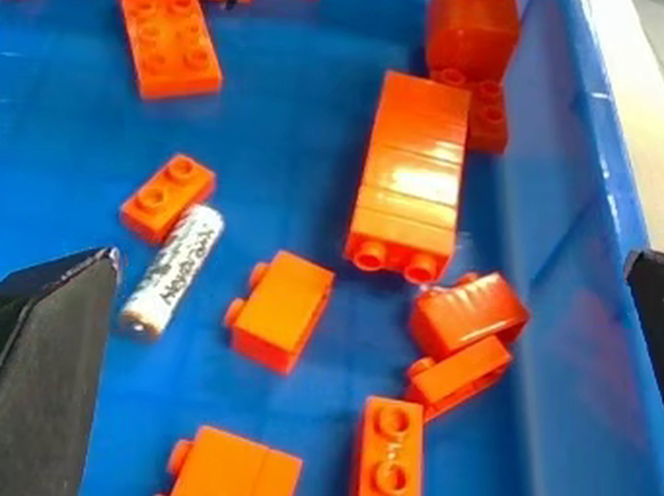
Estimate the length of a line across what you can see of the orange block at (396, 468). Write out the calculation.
True size ≈ 1.6 cm
Edge pixels: (355, 464), (421, 471)
Apparent size = sqrt((421 - 355)^2 + (471 - 464)^2) = 66 px
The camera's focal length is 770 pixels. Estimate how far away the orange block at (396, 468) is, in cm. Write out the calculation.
Depth = focal length * true size / apparent size = 770 * 1.6 / 66 = 18.7 cm
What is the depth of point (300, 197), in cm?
25.9
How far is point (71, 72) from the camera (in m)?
0.281
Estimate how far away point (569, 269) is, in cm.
20.2
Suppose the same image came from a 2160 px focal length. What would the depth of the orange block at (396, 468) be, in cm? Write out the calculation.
Depth = focal length * true size / apparent size = 2160 * 1.6 / 66 = 52.4 cm
